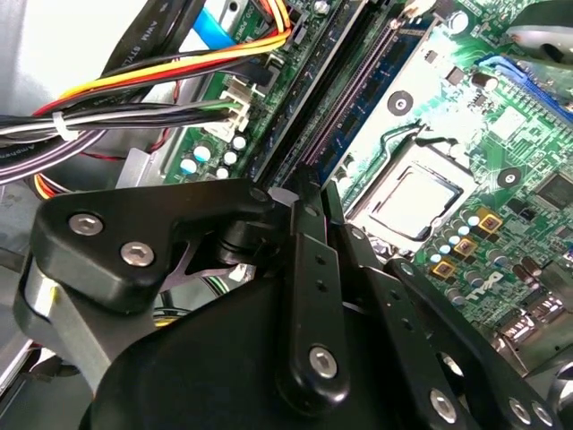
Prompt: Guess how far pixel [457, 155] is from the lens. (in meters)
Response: approximately 0.175 m

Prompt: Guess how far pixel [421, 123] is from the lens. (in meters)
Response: approximately 0.168 m

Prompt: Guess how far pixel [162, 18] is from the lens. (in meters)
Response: approximately 0.100 m

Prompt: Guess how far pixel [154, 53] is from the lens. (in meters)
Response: approximately 0.107 m

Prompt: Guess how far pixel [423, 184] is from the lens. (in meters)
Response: approximately 0.181 m

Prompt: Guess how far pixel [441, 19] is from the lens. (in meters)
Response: approximately 0.131 m

